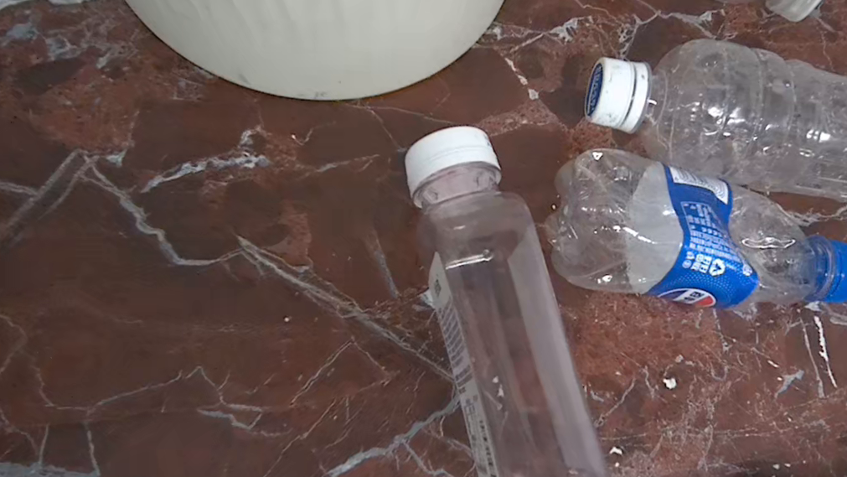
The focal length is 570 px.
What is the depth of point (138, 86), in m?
0.27
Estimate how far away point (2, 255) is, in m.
0.24
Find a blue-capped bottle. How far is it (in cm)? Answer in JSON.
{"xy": [653, 228], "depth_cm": 24.4}
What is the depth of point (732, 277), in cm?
25.2
